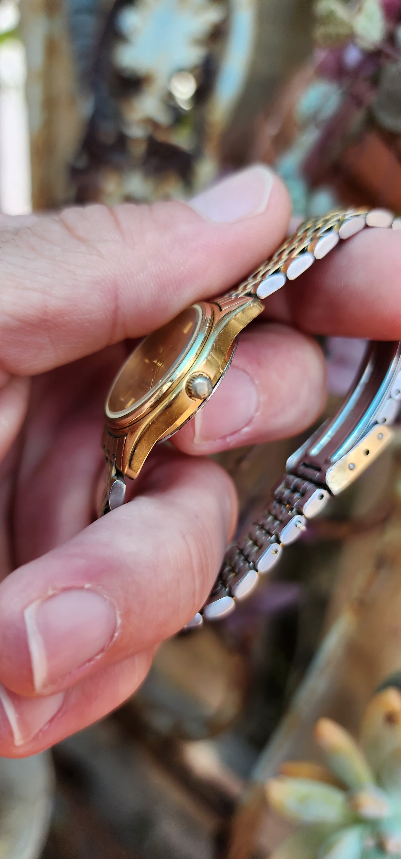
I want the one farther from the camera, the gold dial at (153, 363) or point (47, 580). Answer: gold dial at (153, 363)
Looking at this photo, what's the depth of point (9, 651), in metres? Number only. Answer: 0.071
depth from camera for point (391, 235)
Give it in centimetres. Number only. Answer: 9.6
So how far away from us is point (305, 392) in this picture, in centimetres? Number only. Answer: 10.7
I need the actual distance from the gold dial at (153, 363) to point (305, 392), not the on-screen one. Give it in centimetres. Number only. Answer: 2.6
